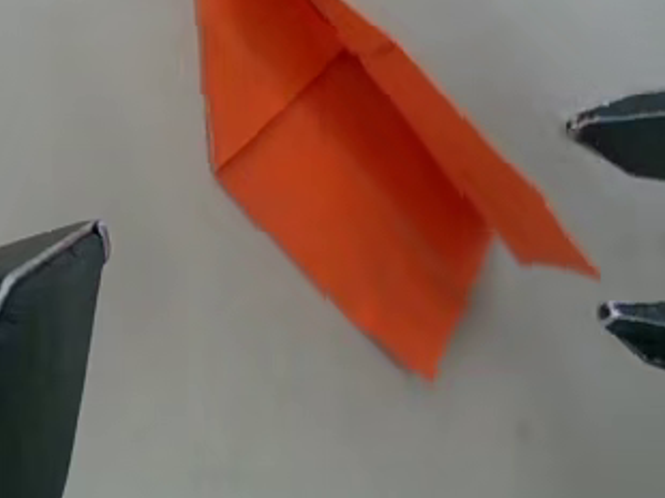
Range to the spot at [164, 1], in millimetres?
Close to 218 mm.
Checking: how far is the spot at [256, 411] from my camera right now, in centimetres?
I'd estimate 19.4 cm.
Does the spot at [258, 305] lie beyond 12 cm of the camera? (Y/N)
Y
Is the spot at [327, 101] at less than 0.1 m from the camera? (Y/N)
N
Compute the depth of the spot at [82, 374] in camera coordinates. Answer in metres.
The spot at [82, 374] sits about 0.098 m away.
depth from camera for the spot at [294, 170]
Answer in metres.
Roughly 0.225 m.
